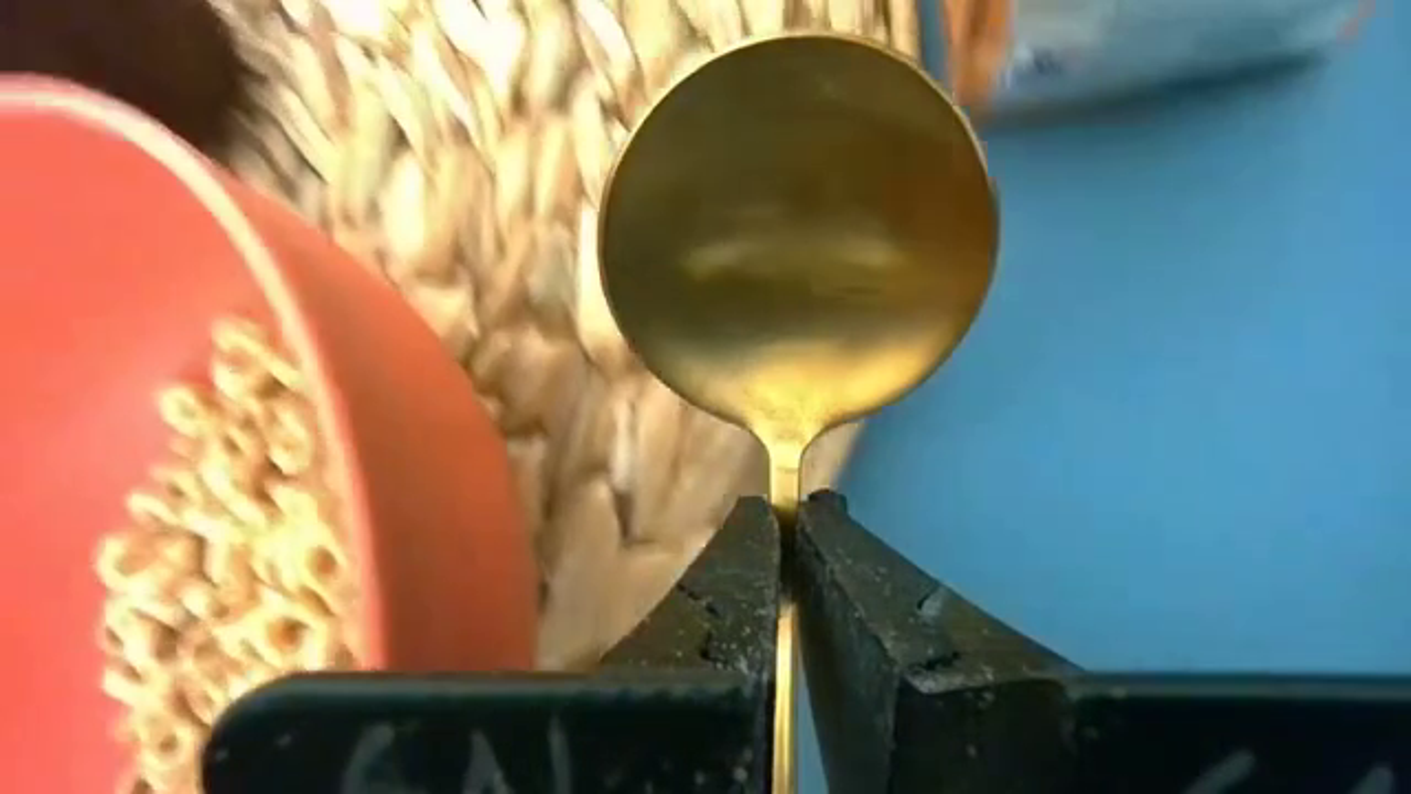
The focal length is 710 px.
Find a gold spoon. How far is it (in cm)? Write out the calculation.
Pixel: (801, 230)
Opposite edges: (669, 386), (928, 80)
Size in pixels = √((928 − 669)² + (386 − 80)²) = 401 px
Actual size ≈ 5.7 cm
Distance = focal length × actual size / size in pixels = 710 × 5.7 / 401 = 10.1 cm
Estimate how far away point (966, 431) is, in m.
0.127
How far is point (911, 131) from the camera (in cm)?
10.0
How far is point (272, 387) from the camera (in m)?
0.124
